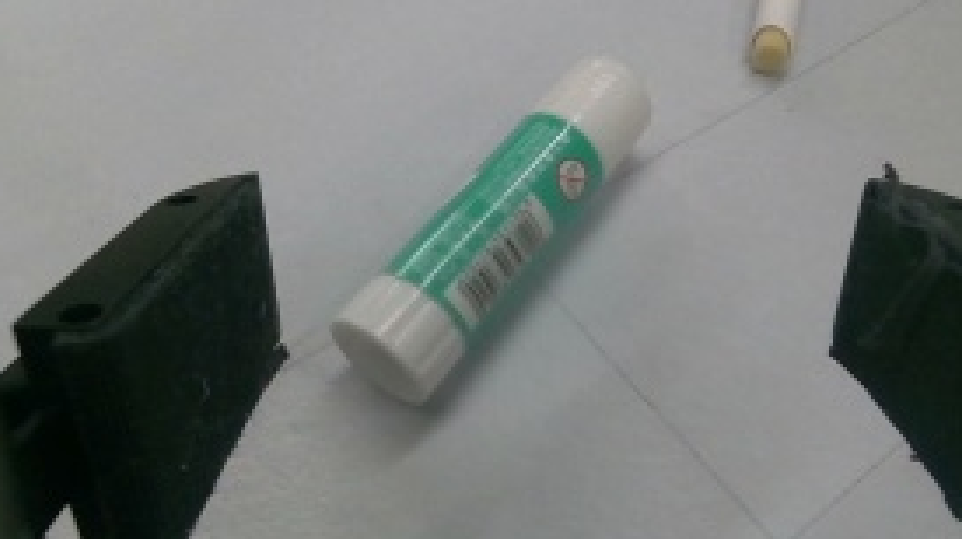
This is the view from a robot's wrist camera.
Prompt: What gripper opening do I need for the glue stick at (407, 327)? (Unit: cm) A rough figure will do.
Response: Maybe 2 cm.

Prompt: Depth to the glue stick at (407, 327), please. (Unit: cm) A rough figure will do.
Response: 15 cm.

